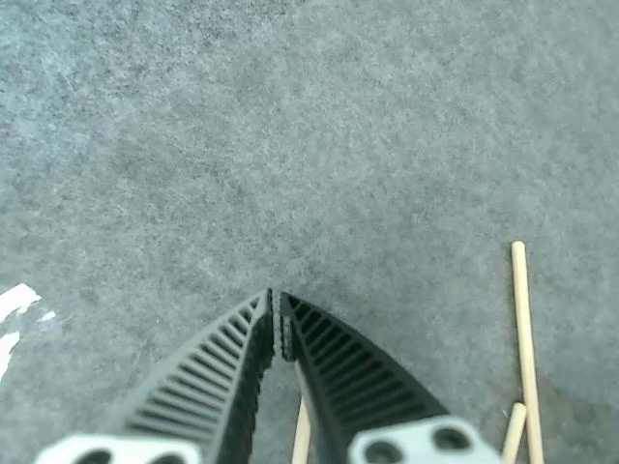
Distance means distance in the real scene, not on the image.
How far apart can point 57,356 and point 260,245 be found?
0.081 meters

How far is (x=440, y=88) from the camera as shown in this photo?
0.676ft

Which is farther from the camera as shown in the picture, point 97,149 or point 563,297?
point 563,297

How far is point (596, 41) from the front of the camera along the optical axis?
0.777 ft

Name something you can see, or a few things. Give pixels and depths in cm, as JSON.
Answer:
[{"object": "stick", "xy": [522, 330], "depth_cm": 20.5}]

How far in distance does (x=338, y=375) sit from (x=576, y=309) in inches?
6.93

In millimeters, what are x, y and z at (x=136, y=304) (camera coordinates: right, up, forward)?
(-63, -26, 161)

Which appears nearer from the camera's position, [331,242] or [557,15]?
[331,242]

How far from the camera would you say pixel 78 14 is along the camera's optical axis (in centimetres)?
16.4

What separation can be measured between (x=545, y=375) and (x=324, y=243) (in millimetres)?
126

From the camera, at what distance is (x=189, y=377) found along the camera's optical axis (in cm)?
9.4

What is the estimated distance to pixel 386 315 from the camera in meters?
0.188

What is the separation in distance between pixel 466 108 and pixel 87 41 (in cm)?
16.5

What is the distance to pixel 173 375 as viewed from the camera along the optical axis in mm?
95

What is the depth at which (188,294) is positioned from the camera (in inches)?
6.55

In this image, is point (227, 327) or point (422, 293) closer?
point (227, 327)

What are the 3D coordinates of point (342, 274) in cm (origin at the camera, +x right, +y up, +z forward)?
(1.5, -1.7, 18.4)

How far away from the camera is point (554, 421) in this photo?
207mm
